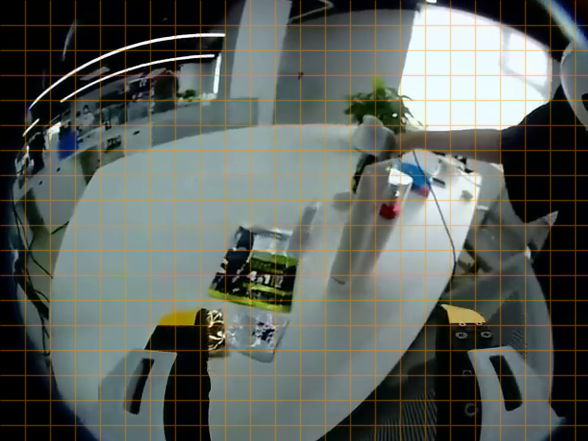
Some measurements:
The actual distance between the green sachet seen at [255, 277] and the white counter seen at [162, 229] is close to 22.5 cm.
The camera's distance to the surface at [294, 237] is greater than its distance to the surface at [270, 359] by 16.8 cm.
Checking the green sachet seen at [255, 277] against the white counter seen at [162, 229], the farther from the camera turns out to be the white counter.
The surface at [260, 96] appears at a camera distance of 233.0 cm.
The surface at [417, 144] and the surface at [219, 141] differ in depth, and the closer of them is the surface at [417, 144].
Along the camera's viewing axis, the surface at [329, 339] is 21.0 cm out.
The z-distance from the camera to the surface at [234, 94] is 212.1 cm.
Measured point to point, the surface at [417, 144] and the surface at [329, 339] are 38.1 cm apart.
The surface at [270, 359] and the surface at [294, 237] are 21.2 cm apart.
